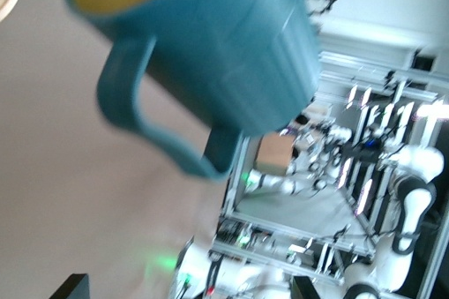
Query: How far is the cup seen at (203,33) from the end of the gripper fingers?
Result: 11.4cm.
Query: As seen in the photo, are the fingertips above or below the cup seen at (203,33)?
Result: Below.
